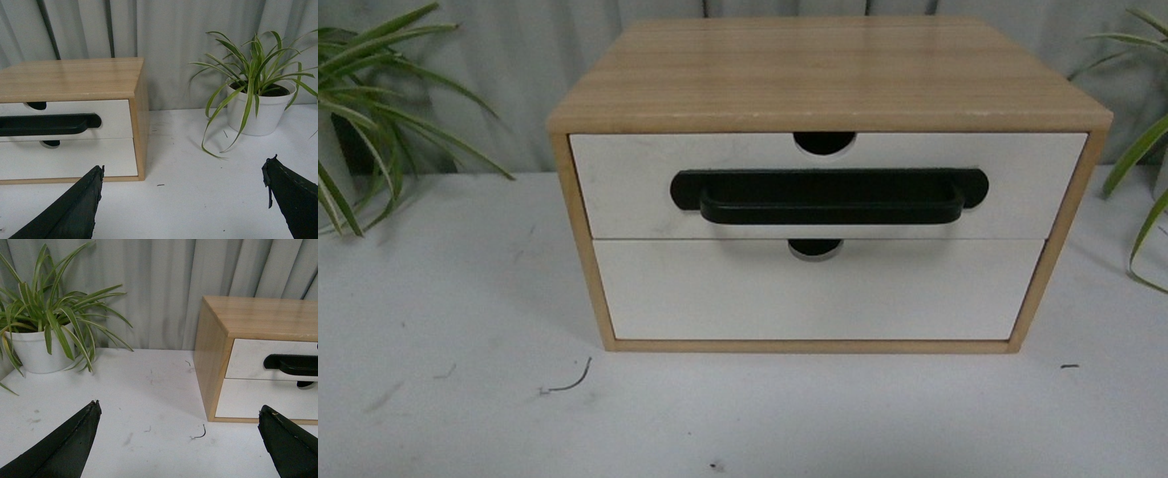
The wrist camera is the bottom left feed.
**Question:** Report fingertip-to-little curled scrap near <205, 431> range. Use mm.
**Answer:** 341 mm

